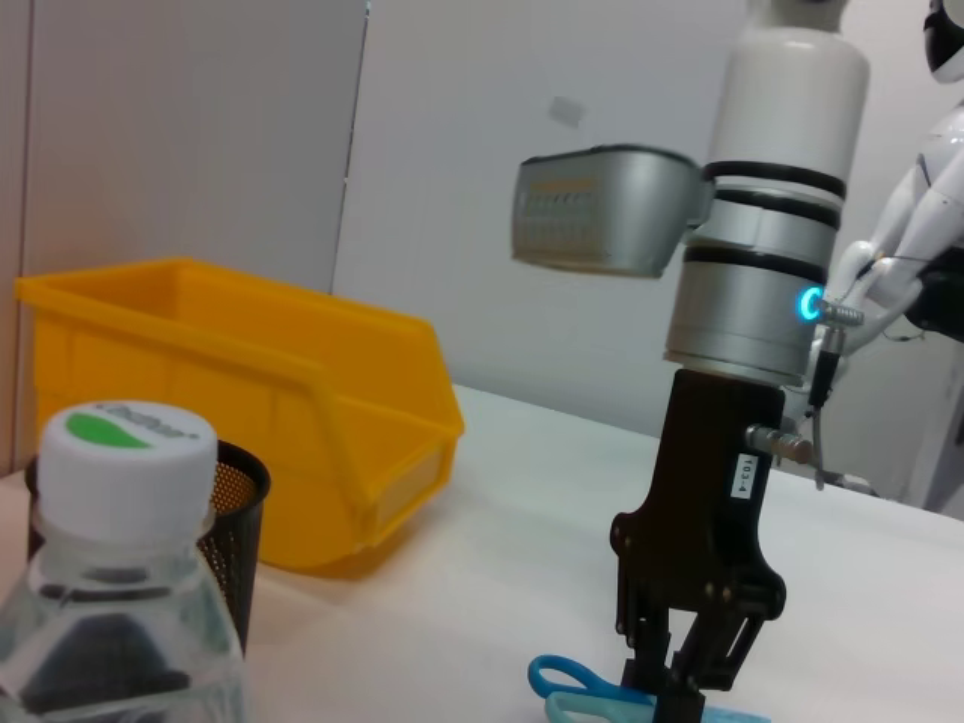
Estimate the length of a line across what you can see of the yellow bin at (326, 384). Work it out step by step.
True size ≈ 23.8 cm
Edges: (34, 360), (450, 468)
Apparent size = √((450 - 34)² + (468 - 360)²) = 430 px
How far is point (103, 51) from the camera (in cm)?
53.4
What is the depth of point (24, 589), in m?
0.179
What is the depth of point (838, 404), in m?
2.259
